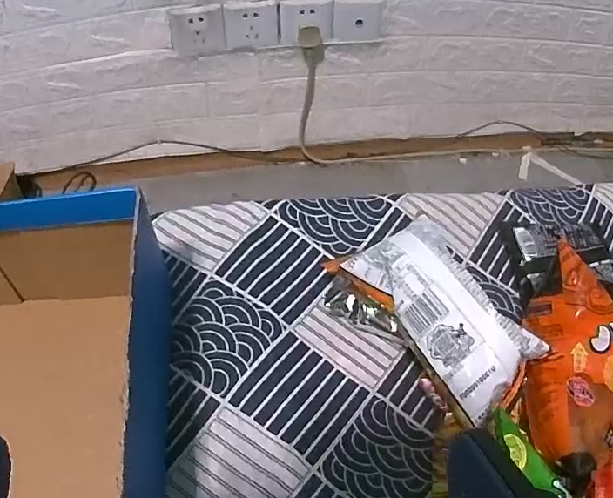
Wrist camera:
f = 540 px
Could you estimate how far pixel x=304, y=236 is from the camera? around 41.9 cm
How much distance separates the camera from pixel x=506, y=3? around 80.5 cm
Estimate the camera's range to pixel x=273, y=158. around 99.7 cm
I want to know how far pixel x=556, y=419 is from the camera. around 27.5 cm
